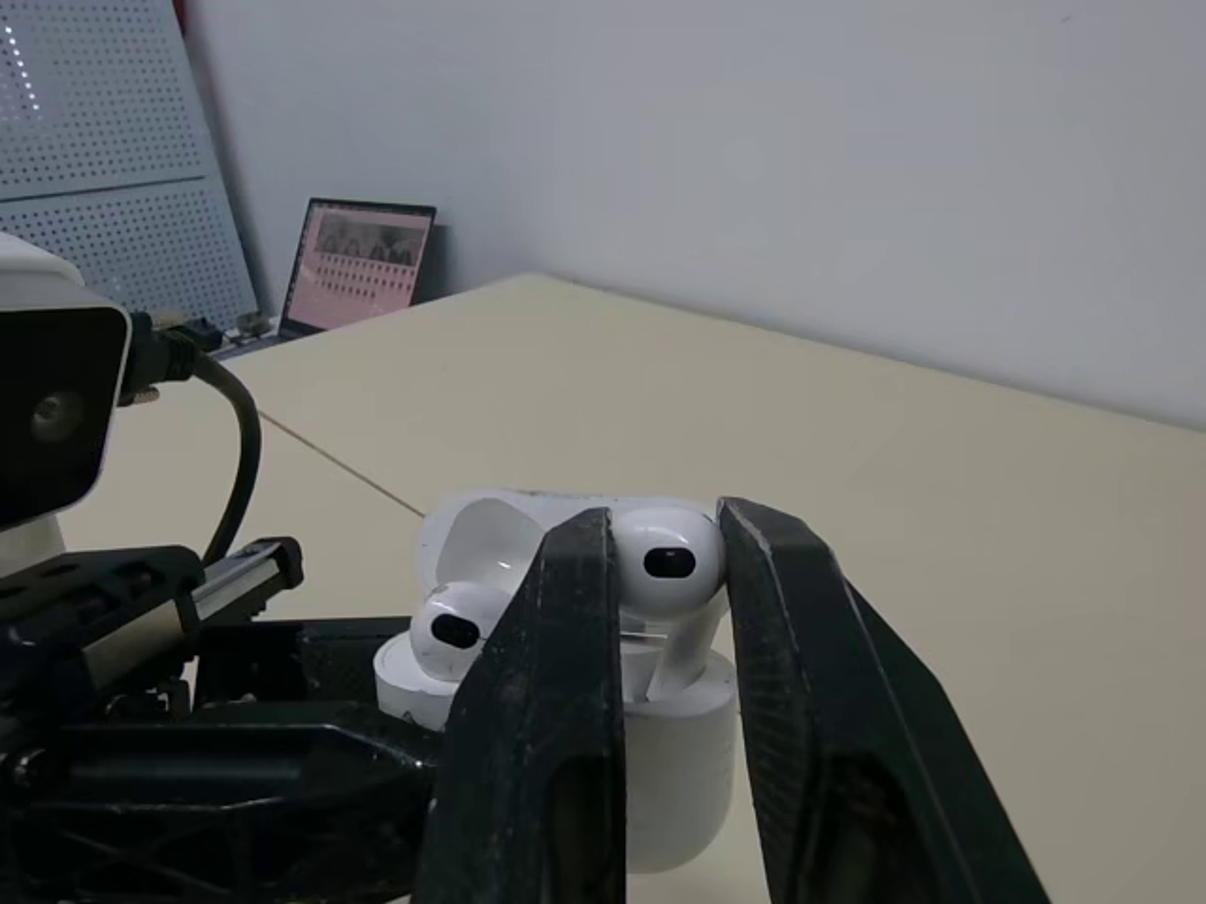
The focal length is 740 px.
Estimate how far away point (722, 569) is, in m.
0.096
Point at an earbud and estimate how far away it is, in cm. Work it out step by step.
Location: (455, 622)
Edge pixels: (426, 671), (475, 584)
Apparent span = √((475 - 426)² + (671 - 584)²) = 100 px
Physical span ≈ 1.4 cm
Depth = focal length · physical span / apparent span = 740 · 1.4 / 100 = 10.4 cm
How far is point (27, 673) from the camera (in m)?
0.099
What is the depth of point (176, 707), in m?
0.122
